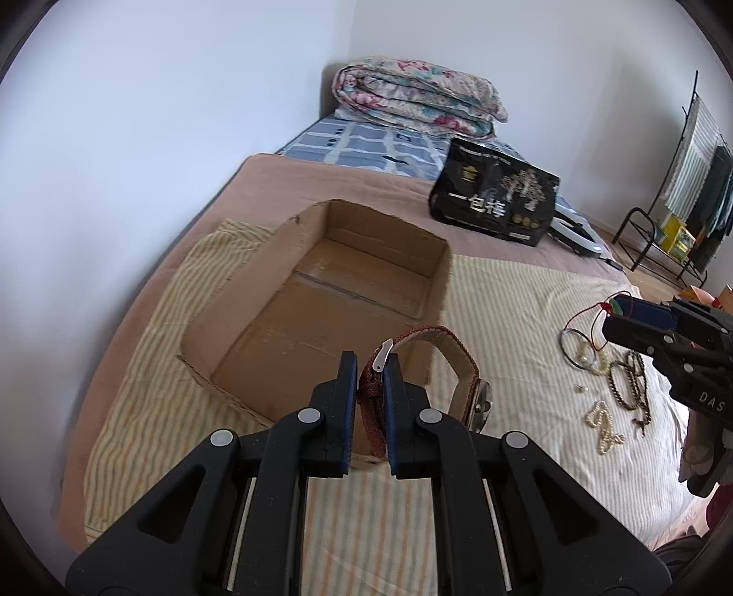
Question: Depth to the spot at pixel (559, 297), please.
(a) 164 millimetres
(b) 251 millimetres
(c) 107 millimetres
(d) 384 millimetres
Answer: (d) 384 millimetres

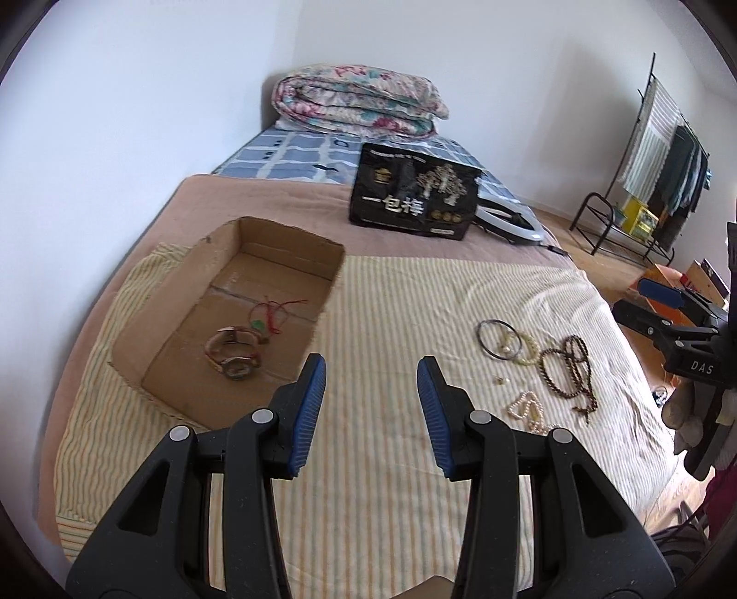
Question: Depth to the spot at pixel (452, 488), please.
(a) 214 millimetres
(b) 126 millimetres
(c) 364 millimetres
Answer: (a) 214 millimetres

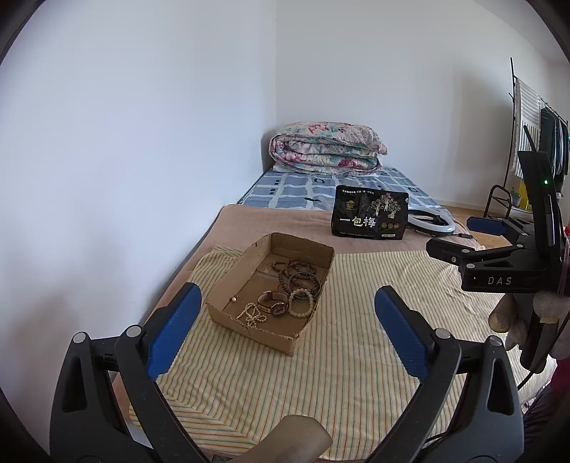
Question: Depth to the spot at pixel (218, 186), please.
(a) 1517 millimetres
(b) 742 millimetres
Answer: (b) 742 millimetres

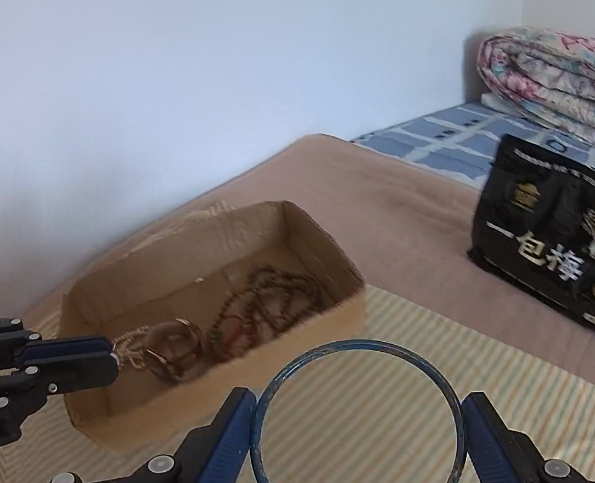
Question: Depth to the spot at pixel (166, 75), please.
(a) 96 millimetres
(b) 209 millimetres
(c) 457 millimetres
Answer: (c) 457 millimetres

